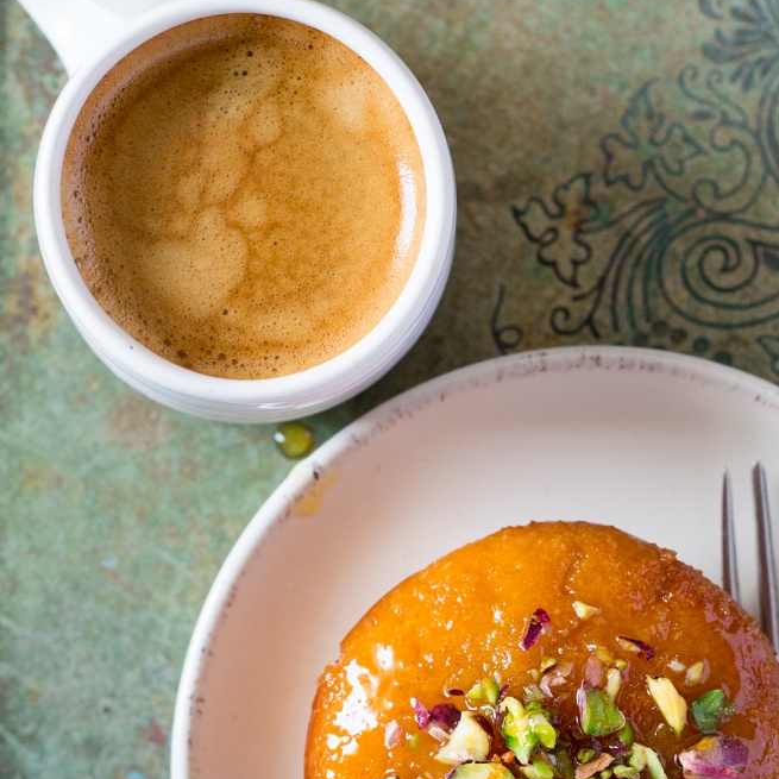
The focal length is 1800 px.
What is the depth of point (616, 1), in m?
0.319
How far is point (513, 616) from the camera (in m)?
0.262
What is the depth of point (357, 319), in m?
0.282
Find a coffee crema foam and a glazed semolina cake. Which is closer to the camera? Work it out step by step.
Coffee crema foam: pixel (244, 196), depth ~ 28.3 cm
Glazed semolina cake: pixel (553, 764), depth ~ 25.3 cm
Comparison: 25.3 < 28.3
Closer to the camera: glazed semolina cake
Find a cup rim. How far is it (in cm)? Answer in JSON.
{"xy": [274, 387], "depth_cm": 27.0}
